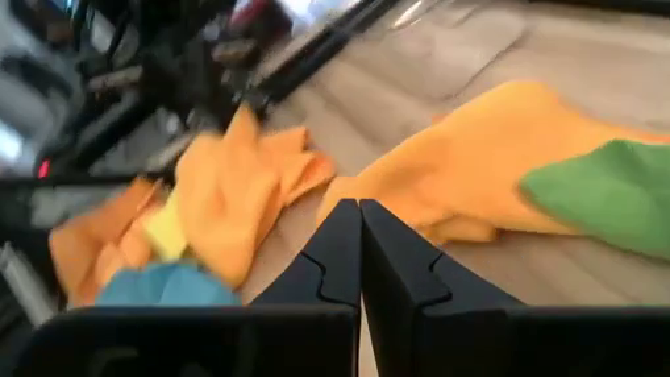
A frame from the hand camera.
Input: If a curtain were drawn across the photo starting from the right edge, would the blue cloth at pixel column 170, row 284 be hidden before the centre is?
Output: no
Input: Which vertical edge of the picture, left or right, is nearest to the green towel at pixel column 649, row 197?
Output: right
